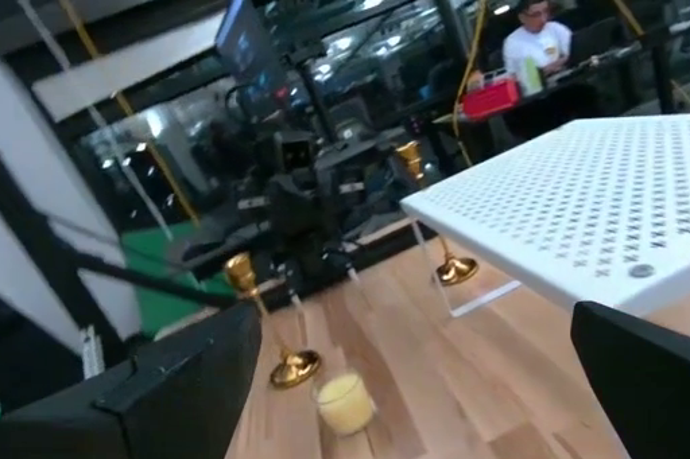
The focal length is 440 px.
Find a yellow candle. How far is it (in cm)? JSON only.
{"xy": [344, 401], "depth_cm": 39.1}
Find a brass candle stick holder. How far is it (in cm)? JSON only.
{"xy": [458, 268], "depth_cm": 61.7}
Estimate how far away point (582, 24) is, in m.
2.826
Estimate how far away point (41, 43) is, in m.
2.789
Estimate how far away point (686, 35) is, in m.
2.924
